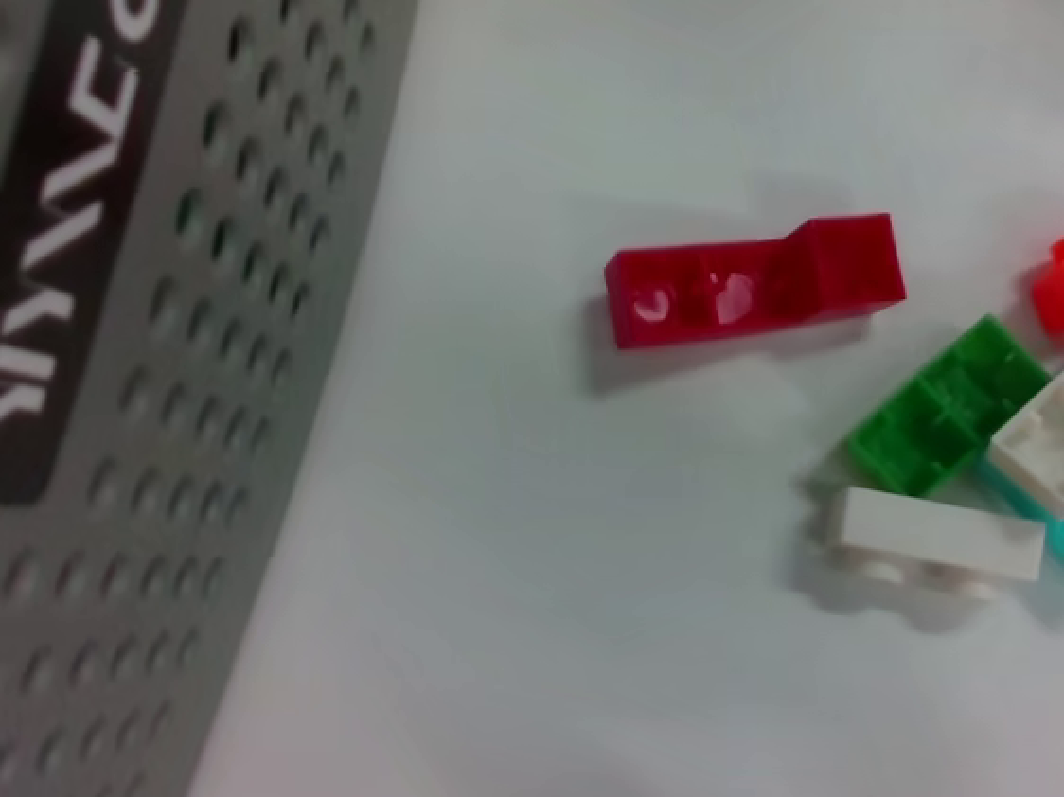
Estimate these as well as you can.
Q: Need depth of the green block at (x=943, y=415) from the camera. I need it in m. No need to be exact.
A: 0.19 metres
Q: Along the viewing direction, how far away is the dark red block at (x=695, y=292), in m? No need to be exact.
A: 0.20 metres
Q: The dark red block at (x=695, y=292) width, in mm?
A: 16 millimetres
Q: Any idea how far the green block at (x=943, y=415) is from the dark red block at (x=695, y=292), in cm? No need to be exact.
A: 5 centimetres
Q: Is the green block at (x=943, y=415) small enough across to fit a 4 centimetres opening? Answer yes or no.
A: Yes
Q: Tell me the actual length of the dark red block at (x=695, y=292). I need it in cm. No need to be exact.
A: 5 centimetres
